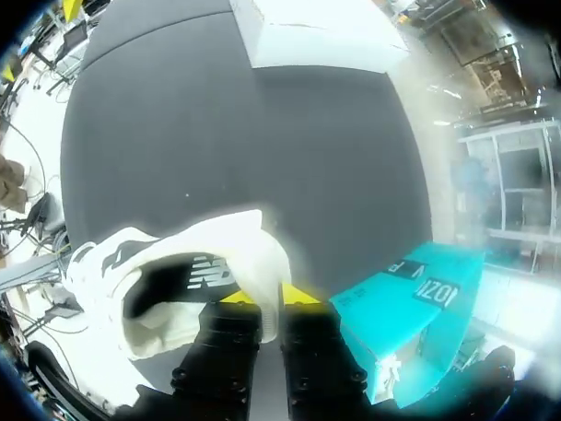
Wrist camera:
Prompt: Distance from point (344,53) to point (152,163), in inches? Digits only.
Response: 13.8

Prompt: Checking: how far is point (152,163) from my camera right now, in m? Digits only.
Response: 0.223

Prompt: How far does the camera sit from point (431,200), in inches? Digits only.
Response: 13.1

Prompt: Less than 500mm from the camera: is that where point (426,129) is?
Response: Yep

